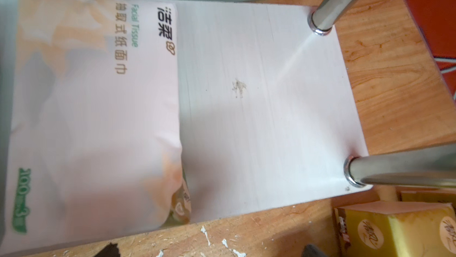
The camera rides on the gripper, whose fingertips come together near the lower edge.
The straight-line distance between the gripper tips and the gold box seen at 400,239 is 202 millimeters.
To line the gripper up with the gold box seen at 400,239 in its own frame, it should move 183 millimeters to the right and 63 millimeters down.
